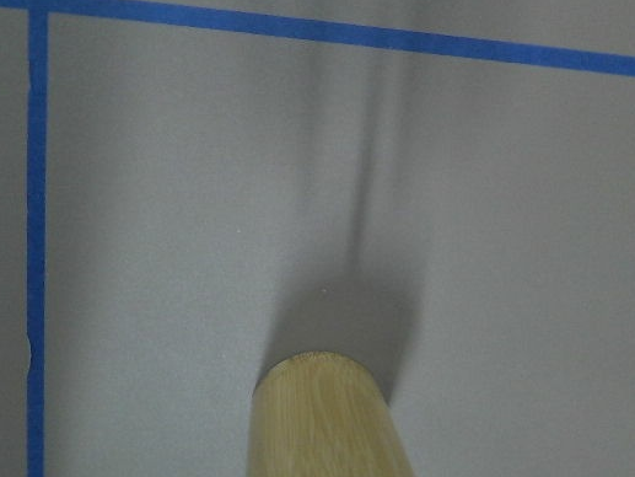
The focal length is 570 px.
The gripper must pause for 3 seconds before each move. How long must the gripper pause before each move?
It must pause for 3 seconds.

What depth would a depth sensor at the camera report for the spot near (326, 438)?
about 0.242m

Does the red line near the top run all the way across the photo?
Yes, but it's blue, not red.

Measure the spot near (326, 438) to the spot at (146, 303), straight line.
about 0.137m

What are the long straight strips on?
On a grey surface

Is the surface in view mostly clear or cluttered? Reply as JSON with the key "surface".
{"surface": "mostly clear"}

